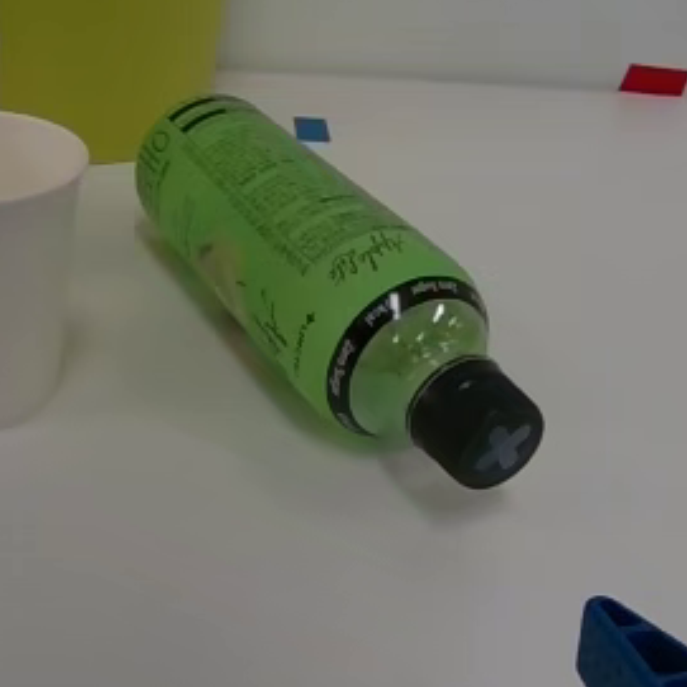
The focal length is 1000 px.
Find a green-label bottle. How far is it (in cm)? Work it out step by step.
Location: (356, 310)
Opposite edges: (275, 359), (408, 226)
Span in pixels = sqrt((408 - 275)^2 + (359 - 226)^2) = 188 px
Actual span: about 5.8 cm
Distance = focal length * actual span / span in pixels = 1000 * 5.8 / 188 = 30.9 cm
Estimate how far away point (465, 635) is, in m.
0.25
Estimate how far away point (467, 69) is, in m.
0.66
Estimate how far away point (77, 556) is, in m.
0.27
